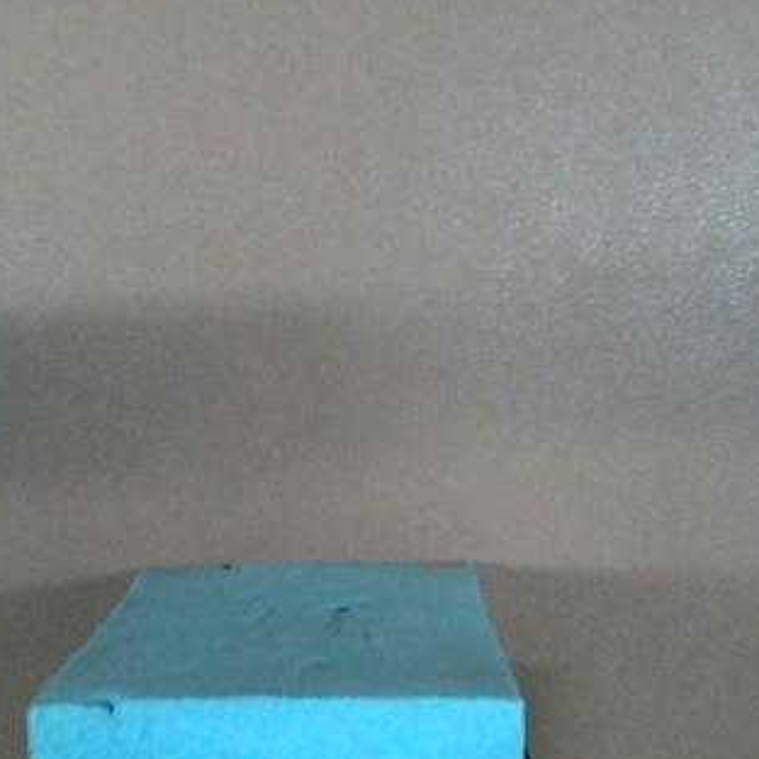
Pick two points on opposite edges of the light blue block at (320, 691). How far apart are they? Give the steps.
Physical size ≈ 5.7 cm
Edges: (39, 696), (516, 689)
Apparent size = √((516 - 39)² + (696 - 689)²) = 477 px
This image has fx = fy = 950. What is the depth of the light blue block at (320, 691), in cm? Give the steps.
Depth = focal length × physical size / apparent size = 950 × 5.7 / 477 = 11.4 cm
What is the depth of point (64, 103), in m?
0.160
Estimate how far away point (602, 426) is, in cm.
16.4
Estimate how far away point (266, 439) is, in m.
0.164
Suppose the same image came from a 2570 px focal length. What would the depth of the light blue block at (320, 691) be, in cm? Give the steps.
Depth = focal length × physical size / apparent size = 2570 × 5.7 / 477 = 30.7 cm
